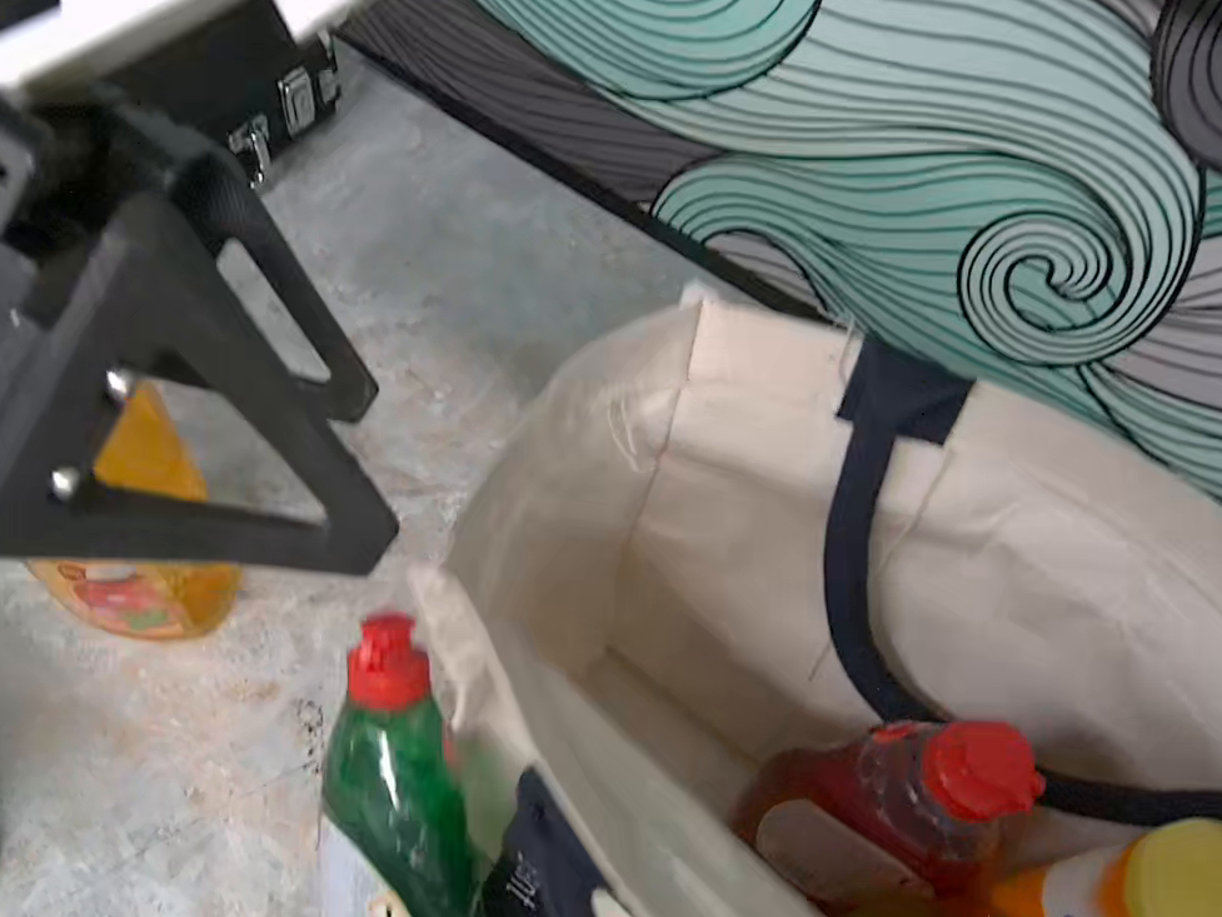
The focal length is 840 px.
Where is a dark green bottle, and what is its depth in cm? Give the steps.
Location: (399, 891)
Edge pixels: (318, 871), (473, 871)
Apparent size = 473 - 318 = 155 px
Actual size ≈ 5.3 cm
Depth = focal length × actual size / apparent size = 840 × 5.3 / 155 = 28.7 cm
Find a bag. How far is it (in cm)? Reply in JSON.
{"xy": [782, 542], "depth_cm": 35.2}
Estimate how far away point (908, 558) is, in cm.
32.8
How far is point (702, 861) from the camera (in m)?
0.245
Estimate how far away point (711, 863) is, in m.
0.247
